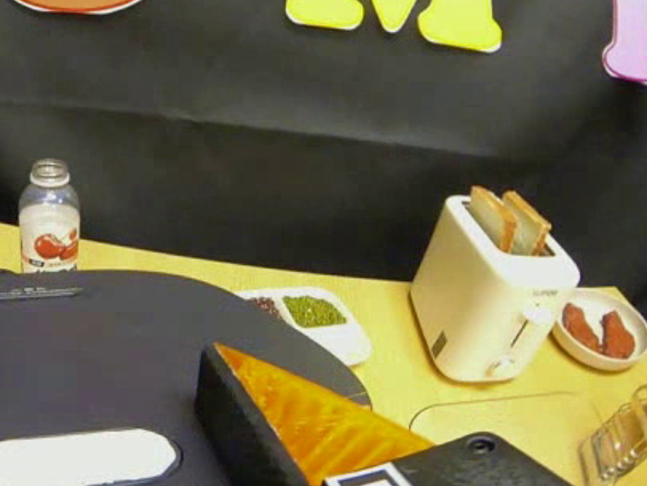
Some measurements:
Is the small bottle near [48, 218] less than 20 cm from the camera? Reply YES or NO. NO.
Estimate how far from the lens the spot at pixel [285, 307] is. About 57.5 cm.
I want to know how far the spot at pixel [390, 458] is from the camera. About 10.5 cm.
Checking: how far is the spot at pixel [400, 159] from my camera right now? About 69.9 cm.
Is it the spot at pixel [507, 104] or the spot at pixel [47, 211] that's closer to the camera? The spot at pixel [47, 211].
How much extra distance from the camera does the spot at pixel [416, 384] have compared with the spot at pixel [301, 445]? About 39.8 cm.
How much distance lies between the spot at pixel [400, 159] and the small bottle near [48, 218], point to point? About 46.5 cm.
